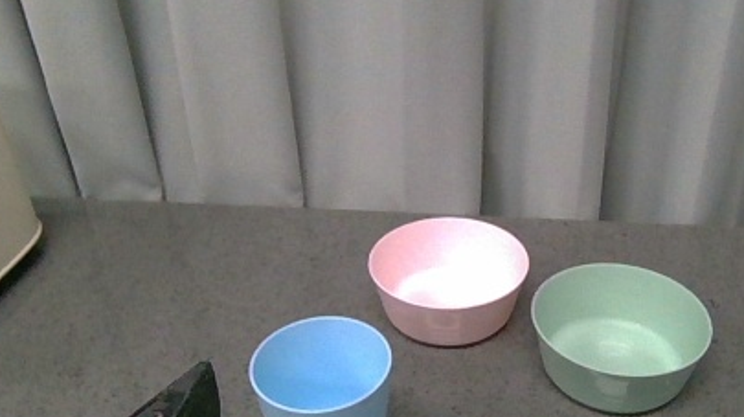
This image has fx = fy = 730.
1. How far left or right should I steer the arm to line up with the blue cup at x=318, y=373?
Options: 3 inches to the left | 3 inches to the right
3 inches to the left
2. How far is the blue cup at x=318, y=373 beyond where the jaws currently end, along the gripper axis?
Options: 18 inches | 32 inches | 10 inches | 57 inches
10 inches
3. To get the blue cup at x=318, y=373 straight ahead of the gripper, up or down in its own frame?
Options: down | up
down
